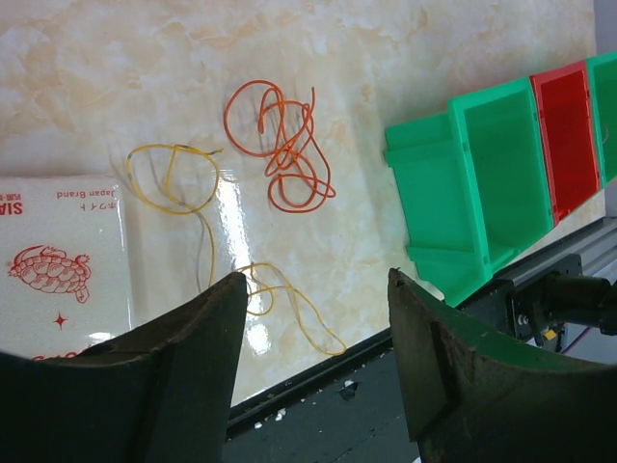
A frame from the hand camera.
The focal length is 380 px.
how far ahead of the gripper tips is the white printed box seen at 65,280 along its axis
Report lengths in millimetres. 14 mm
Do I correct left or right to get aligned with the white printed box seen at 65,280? left
